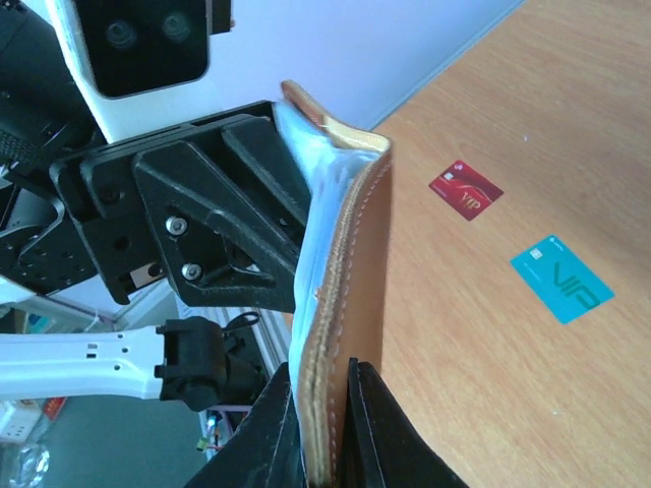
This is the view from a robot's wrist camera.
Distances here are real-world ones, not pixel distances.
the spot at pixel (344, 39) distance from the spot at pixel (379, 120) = 15 cm
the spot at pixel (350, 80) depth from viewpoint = 65 cm
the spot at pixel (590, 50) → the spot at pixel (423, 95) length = 22 cm
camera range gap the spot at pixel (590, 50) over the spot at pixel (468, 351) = 9 cm
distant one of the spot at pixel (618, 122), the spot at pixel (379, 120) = The spot at pixel (379, 120)
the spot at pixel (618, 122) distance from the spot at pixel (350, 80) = 38 cm
